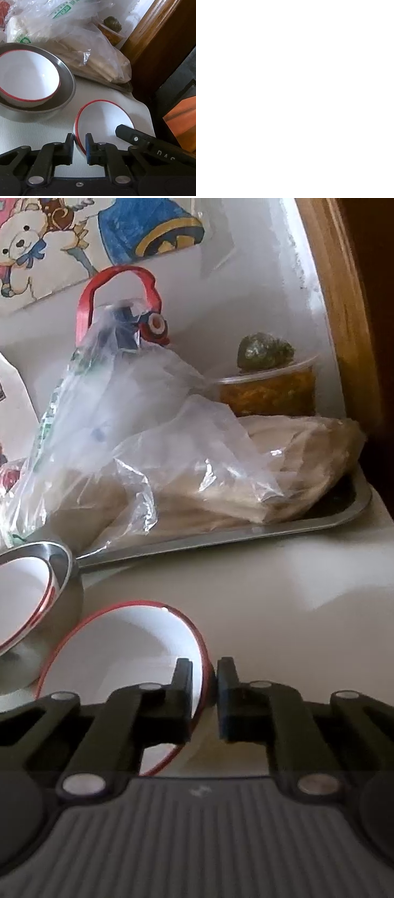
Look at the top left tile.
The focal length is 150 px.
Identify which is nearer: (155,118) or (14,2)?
(14,2)

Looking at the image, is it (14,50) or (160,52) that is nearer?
(14,50)

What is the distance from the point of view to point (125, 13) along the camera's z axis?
0.45m

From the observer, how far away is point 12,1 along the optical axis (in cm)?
24.9

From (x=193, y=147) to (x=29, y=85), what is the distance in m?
0.63

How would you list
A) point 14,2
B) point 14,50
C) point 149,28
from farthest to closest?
point 149,28 > point 14,2 > point 14,50

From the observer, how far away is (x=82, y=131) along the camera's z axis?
171mm

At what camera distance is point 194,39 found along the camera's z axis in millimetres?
438

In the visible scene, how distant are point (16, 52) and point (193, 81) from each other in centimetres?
58.4

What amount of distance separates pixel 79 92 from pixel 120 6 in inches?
14.04

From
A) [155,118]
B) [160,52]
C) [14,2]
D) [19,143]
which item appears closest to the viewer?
[19,143]

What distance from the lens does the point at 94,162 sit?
100 millimetres

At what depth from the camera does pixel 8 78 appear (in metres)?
0.15

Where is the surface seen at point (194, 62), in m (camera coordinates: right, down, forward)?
(0.385, -0.137, 0.479)

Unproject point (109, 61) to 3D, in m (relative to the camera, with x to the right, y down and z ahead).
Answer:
(0.024, -0.073, 0.293)

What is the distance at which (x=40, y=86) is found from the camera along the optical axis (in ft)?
0.57

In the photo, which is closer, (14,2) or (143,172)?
(143,172)

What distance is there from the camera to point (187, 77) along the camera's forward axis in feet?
1.67

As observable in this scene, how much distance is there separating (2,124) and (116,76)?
23.3 cm

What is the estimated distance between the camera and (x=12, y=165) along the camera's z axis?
0.201ft

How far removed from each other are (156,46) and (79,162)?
15.59 inches

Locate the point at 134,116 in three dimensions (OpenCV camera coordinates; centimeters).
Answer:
(7.7, 3.9, 30.0)

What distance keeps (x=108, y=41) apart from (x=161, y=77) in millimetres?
328
